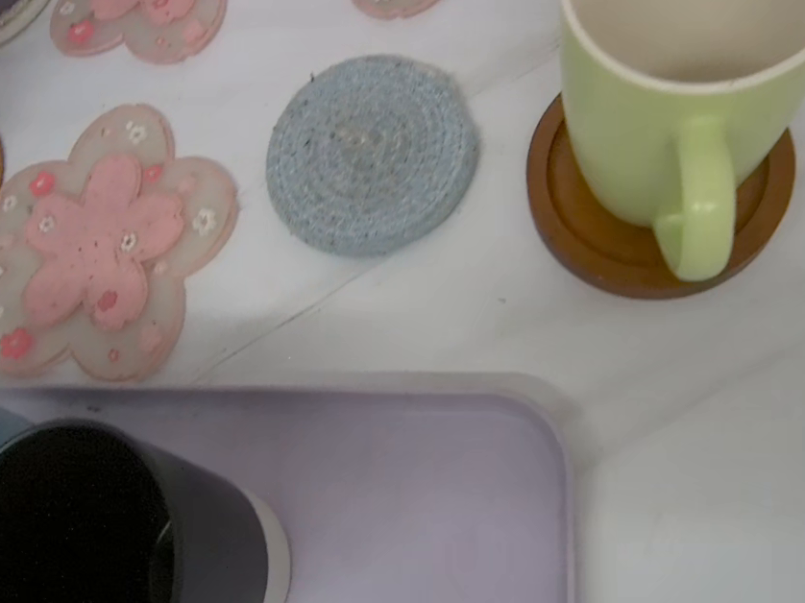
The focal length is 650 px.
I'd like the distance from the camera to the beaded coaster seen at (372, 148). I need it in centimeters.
Estimated at 32.0 centimeters.
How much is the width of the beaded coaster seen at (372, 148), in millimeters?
I'd say 105 millimeters.
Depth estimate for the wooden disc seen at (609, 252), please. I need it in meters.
The wooden disc seen at (609, 252) sits about 0.274 meters away.
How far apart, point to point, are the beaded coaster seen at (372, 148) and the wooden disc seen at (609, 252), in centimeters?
Approximately 12.6 centimeters.
